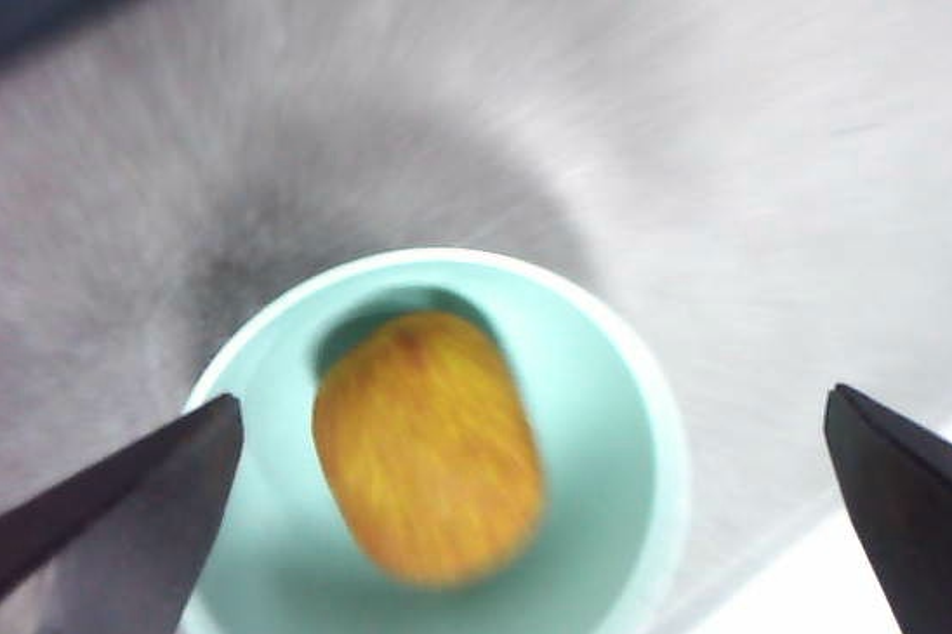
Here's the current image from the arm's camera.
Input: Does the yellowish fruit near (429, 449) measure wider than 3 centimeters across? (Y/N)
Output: Y
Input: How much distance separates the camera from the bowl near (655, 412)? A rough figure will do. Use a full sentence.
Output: From the look of it, the bowl near (655, 412) is 21 centimeters from the camera.
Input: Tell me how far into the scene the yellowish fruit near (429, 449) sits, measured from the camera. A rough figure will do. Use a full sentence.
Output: The camera sees the yellowish fruit near (429, 449) at a depth of 21 centimeters.
